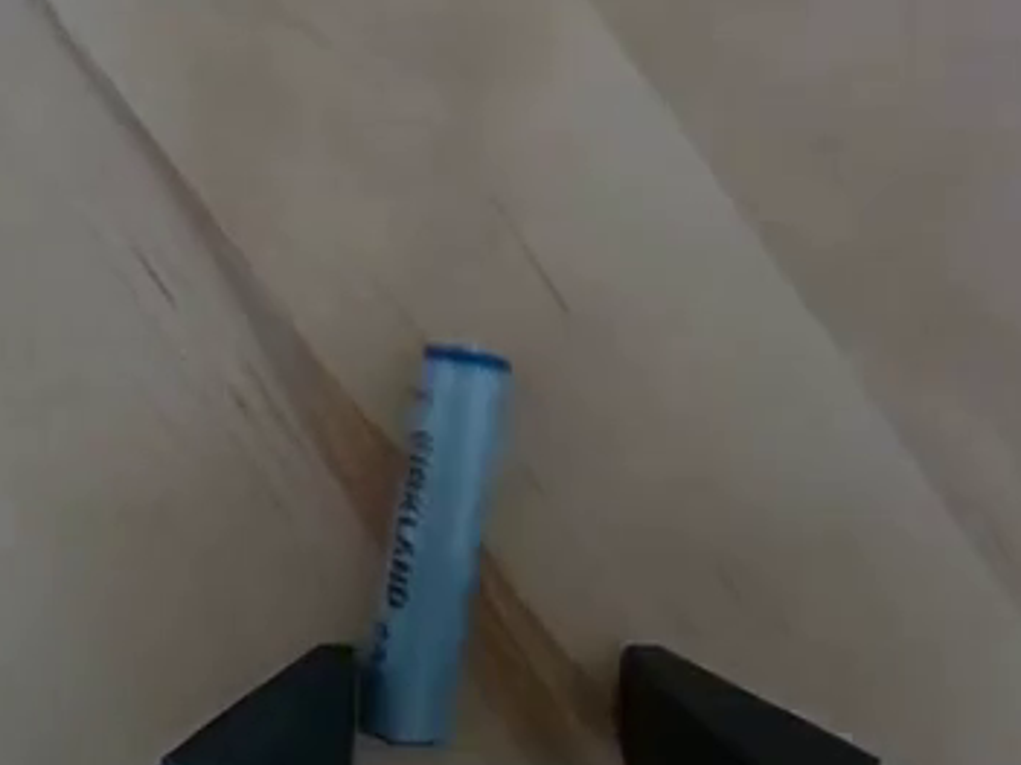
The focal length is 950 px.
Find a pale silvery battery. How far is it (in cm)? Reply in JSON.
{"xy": [431, 542], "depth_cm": 10.0}
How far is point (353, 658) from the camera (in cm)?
10.5
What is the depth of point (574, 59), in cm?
10.0
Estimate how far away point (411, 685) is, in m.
0.102
